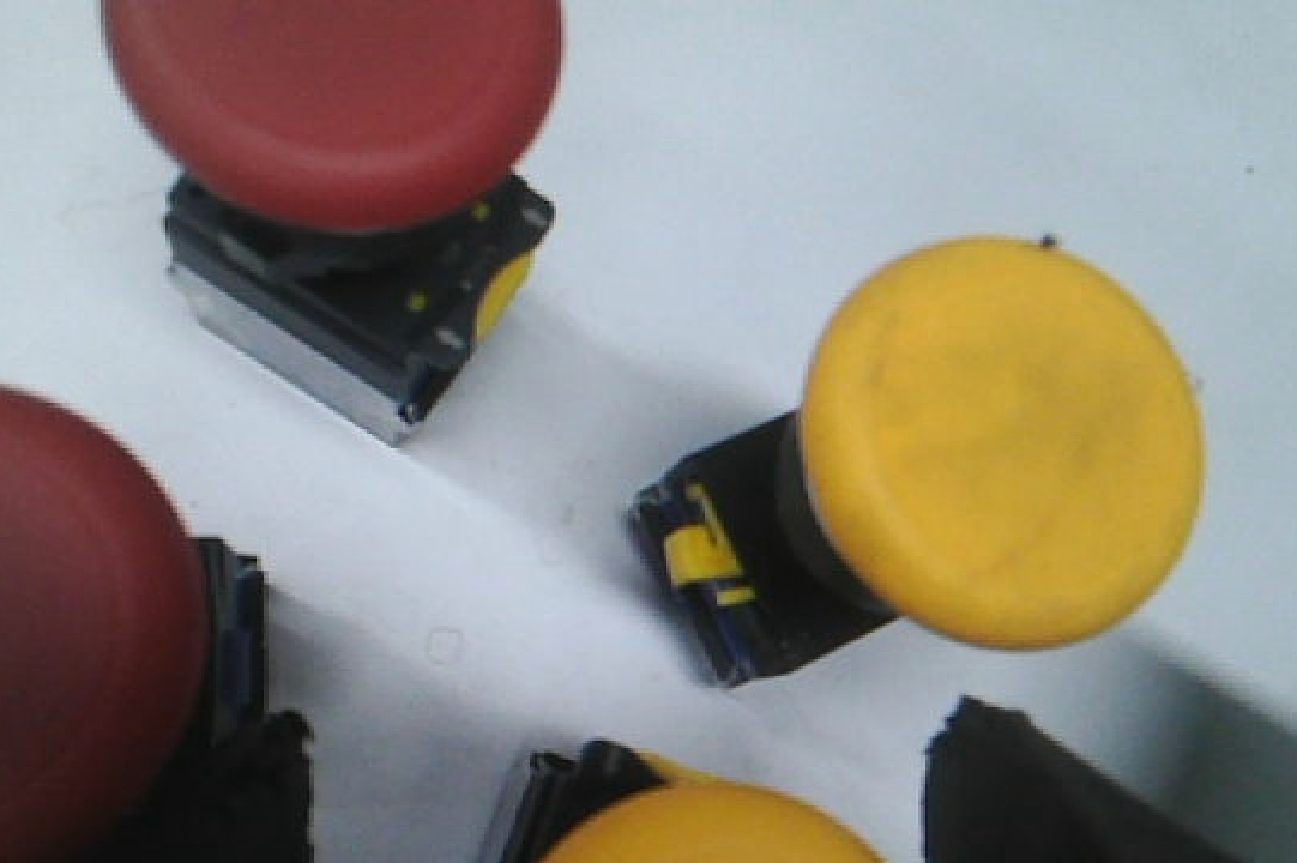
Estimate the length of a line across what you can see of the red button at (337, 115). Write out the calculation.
Actual size: about 3.3 cm
Endpoints: (142, 115), (543, 115)
Size in the image = 543 - 142 = 401 px
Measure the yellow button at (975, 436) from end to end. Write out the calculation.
Actual size: about 3.7 cm
Endpoints: (803, 402), (1200, 482)
Size in the image = sqrt((1200 - 803)^2 + (482 - 402)^2) = 405 px
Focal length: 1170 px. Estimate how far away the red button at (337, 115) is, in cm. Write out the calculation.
Depth = focal length * actual size / size in the image = 1170 * 3.3 / 401 = 9.6 cm
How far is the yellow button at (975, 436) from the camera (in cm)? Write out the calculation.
Depth = focal length * actual size / size in the image = 1170 * 3.7 / 405 = 10.7 cm
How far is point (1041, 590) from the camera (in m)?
0.102
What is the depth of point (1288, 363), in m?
0.202
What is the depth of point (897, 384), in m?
0.103
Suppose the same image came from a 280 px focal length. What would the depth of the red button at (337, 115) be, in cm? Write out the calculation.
Depth = focal length * actual size / size in the image = 280 * 3.3 / 401 = 2.3 cm
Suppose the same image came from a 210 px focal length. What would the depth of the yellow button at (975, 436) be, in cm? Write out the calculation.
Depth = focal length * actual size / size in the image = 210 * 3.7 / 405 = 1.9 cm
